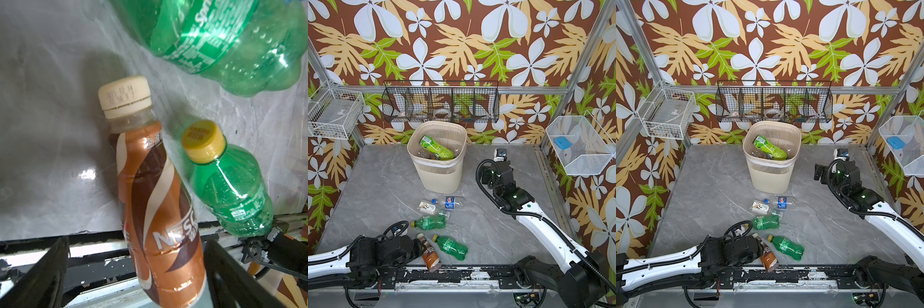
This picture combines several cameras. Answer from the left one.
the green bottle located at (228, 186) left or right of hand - Right
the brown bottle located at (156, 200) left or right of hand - Right
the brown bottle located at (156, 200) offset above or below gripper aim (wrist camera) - Up by 2.0 centimetres
